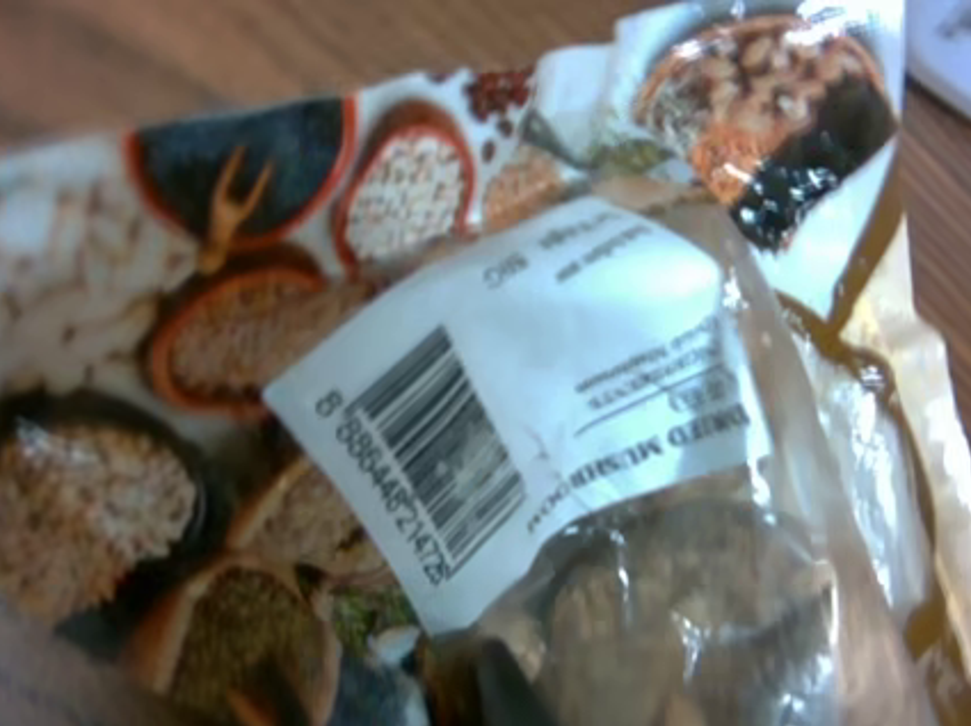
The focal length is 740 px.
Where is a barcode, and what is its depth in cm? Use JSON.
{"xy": [423, 409], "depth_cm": 9.5}
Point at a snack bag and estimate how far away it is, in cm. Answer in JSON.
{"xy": [62, 309], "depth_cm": 9.7}
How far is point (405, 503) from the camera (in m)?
0.096
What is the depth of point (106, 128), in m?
0.107
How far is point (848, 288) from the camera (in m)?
0.133
